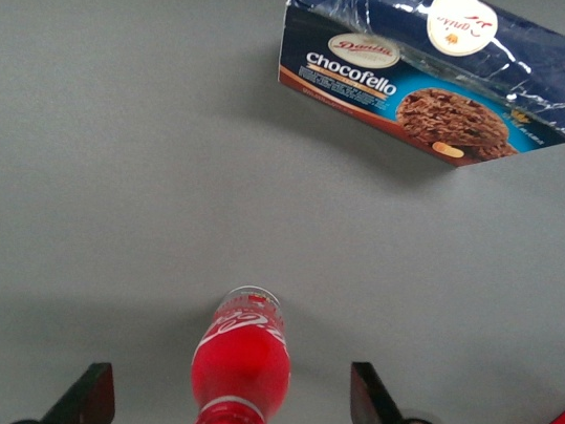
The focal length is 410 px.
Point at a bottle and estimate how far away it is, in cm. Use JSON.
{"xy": [240, 369], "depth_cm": 18.9}
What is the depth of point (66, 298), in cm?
32.6
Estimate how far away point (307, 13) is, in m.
0.198
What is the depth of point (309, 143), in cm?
31.6
